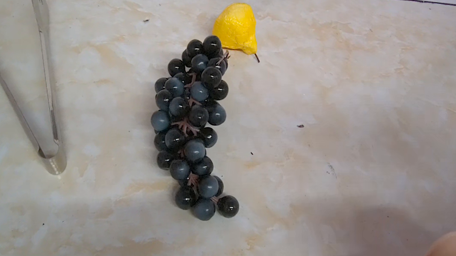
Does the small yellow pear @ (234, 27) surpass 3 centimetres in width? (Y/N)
Y
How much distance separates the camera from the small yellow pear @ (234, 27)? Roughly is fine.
Roughly 35 centimetres
